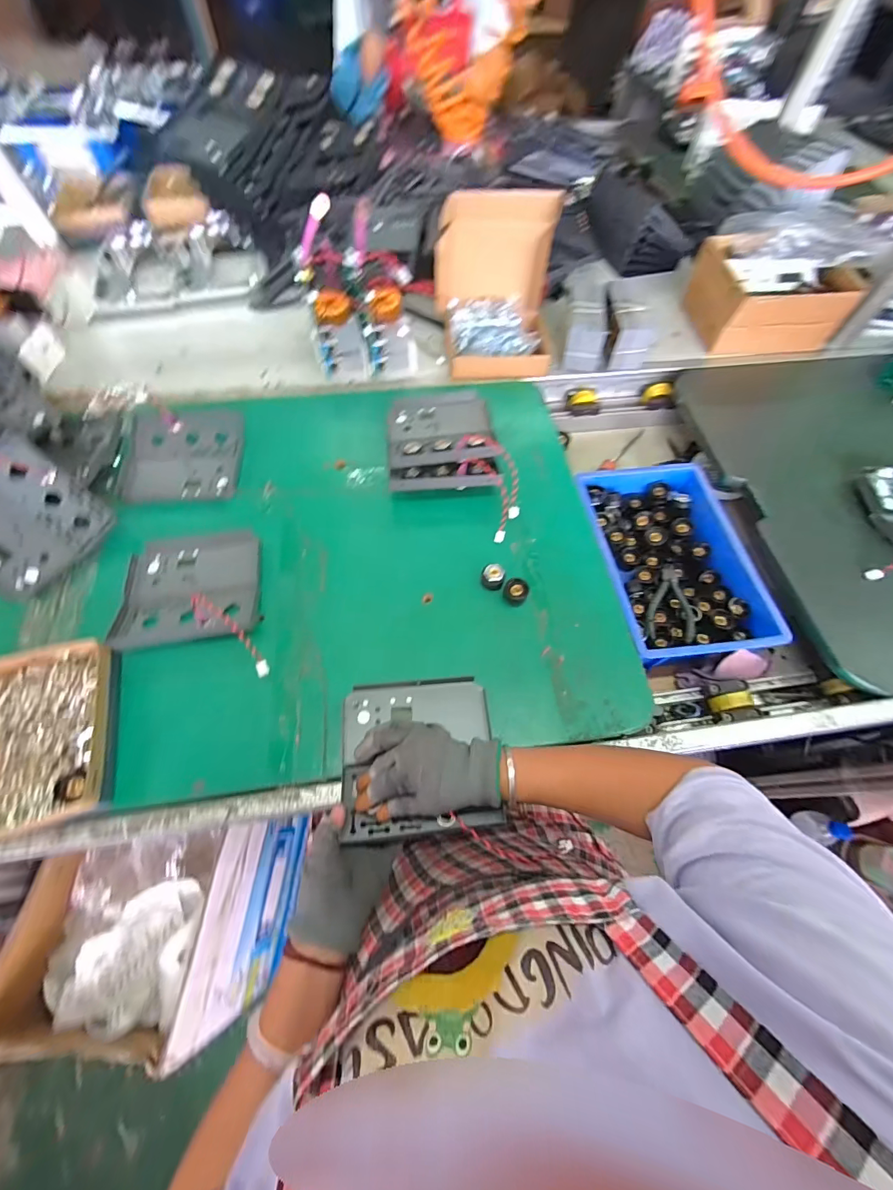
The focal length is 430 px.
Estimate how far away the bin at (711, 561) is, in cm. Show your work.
Edge pixels: (652, 466), (720, 654)
True size ≈ 28.8 cm
Size in the image = √((720 − 652)² + (654 − 466)²) = 200 px
Depth = focal length × true size ÷ size in the image = 430 × 28.8 ÷ 200 = 61.9 cm
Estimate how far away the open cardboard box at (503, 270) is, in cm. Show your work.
Edge pixels: (501, 189), (487, 381)
True size ≈ 30.9 cm
Size in the image = √((501 − 487)² + (381 − 189)²) = 193 px
Depth = focal length × true size ÷ size in the image = 430 × 30.9 ÷ 193 = 68.8 cm
